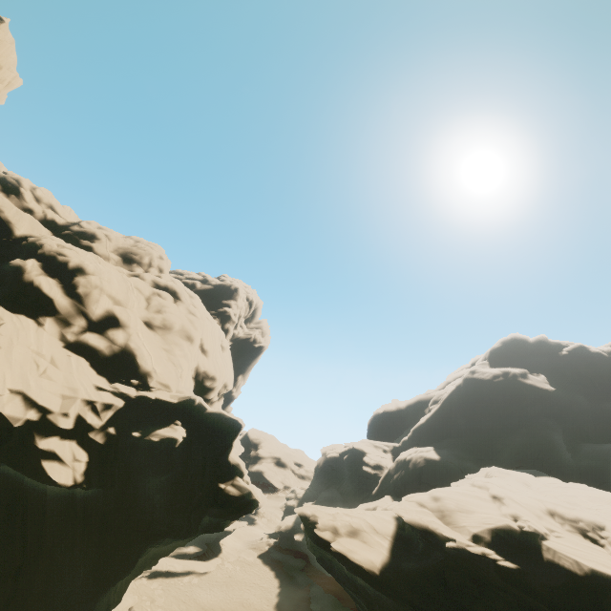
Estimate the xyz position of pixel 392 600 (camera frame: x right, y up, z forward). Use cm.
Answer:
(608, -2049, 2125)

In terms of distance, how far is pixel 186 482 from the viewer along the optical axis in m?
17.5

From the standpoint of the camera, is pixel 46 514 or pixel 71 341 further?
pixel 71 341

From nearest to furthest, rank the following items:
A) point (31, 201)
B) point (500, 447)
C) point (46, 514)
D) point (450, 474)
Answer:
point (46, 514) < point (31, 201) < point (450, 474) < point (500, 447)

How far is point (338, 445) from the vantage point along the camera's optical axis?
7156 centimetres

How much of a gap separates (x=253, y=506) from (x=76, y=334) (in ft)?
55.2

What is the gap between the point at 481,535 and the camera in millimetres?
20047

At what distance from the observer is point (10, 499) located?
1489 centimetres

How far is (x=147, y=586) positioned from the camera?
3706 cm

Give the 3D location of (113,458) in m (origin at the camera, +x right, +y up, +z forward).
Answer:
(-10.27, -8.18, 16.31)

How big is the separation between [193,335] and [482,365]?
5904 centimetres

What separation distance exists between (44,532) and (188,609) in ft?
104

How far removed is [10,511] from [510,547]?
28109mm

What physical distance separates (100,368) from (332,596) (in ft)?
136

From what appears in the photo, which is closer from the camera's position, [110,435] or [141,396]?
[110,435]

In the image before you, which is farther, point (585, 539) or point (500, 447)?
point (500, 447)

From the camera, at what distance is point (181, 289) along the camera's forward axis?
3469 centimetres

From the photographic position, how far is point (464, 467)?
148 ft

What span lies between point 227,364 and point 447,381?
61106 mm

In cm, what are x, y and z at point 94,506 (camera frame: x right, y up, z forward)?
(-1119, -1068, 1623)

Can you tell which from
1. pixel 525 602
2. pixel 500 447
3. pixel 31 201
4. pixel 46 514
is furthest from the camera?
pixel 500 447

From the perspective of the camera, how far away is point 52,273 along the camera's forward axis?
24484 mm

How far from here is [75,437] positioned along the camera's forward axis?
1574 cm
